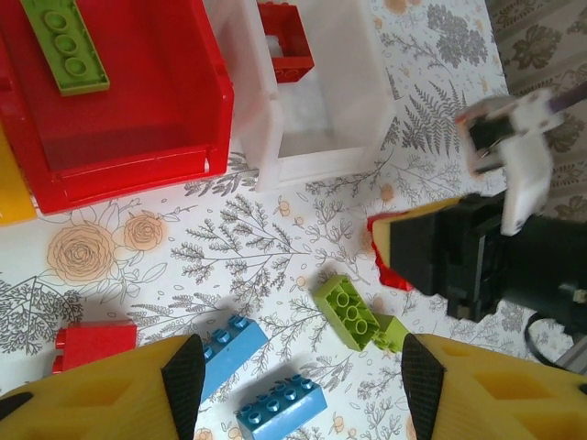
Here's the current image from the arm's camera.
**Question:** Sweeping upward from the bottom border of the picture, would the long green brick at <56, 20> be reached before the blue brick at <235, 343>?
**Answer:** No.

**Question:** To widen the gap between the blue brick at <235, 343> and the long green brick at <56, 20> by nudging only the long green brick at <56, 20>, which side of the long green brick at <56, 20> do you touch, right or left, in the camera's view?
**Answer:** Right.

**Question:** Measuring the gap starting at the blue brick at <235, 343> and ending at the gripper, which direction would the ruler point, from the camera's view, left or right?
**Answer:** Right.

**Question:** If the gripper swept sideways toward the long green brick at <56, 20>, which of its sides, right or left, would the gripper reach last, as seen from the camera?
**Answer:** Left.

